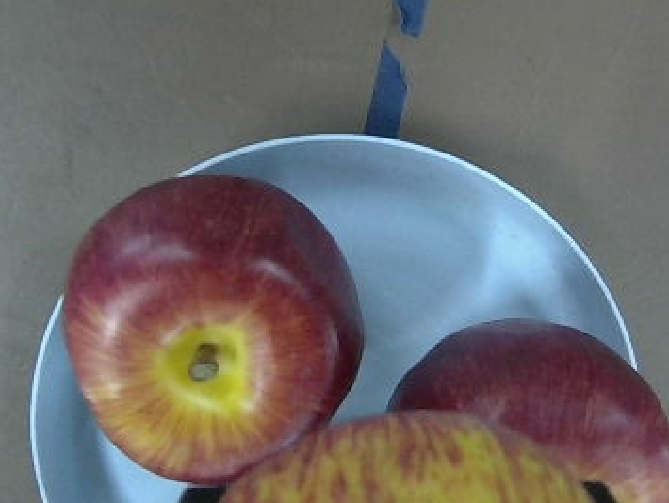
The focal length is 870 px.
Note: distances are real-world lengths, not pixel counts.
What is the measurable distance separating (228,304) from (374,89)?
0.091m

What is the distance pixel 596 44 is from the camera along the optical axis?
0.835ft

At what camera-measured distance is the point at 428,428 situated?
0.442ft

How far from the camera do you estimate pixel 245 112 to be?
261 mm

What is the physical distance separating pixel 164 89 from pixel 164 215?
0.223ft

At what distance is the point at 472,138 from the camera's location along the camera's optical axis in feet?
0.856

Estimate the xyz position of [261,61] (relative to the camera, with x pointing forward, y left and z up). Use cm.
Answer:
(25.7, 2.2, 5.7)

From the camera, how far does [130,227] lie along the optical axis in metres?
0.207

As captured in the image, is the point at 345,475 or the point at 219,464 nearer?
the point at 345,475

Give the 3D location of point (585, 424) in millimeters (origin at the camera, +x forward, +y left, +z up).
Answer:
(210, -60, -41)

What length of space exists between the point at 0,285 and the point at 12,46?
0.075 meters

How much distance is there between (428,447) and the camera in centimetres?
13.0

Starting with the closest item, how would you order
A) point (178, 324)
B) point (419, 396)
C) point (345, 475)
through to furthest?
1. point (345, 475)
2. point (178, 324)
3. point (419, 396)

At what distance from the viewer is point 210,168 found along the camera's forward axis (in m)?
0.245

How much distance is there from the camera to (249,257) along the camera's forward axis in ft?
0.659

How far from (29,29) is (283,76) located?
77 mm

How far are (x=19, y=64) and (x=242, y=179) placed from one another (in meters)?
0.089

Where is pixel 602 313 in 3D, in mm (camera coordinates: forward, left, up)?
(255, -78, -18)

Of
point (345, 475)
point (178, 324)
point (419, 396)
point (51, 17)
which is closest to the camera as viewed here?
point (345, 475)

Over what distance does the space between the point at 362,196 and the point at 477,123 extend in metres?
0.041

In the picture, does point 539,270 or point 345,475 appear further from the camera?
point 539,270

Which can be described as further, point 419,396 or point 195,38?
point 195,38

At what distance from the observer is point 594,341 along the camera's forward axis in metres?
0.230
